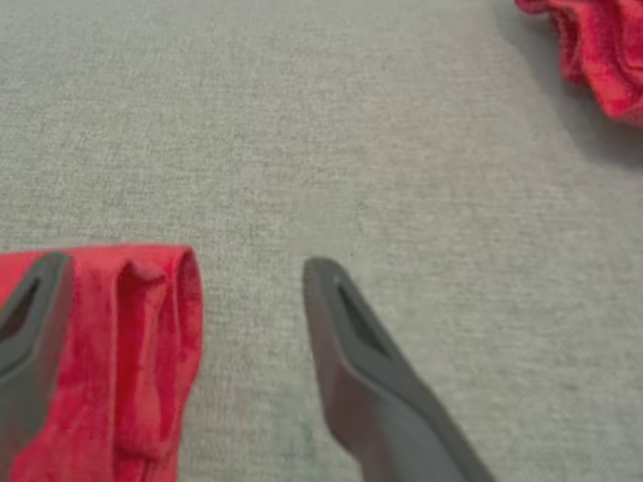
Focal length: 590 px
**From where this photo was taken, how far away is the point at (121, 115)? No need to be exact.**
approximately 20 cm

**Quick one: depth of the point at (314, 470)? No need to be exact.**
approximately 12 cm

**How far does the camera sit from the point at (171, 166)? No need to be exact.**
approximately 18 cm

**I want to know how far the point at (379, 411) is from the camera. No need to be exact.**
approximately 8 cm

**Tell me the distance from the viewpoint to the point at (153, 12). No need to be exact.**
approximately 28 cm

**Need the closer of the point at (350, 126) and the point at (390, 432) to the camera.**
the point at (390, 432)

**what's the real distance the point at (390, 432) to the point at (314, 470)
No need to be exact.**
approximately 5 cm

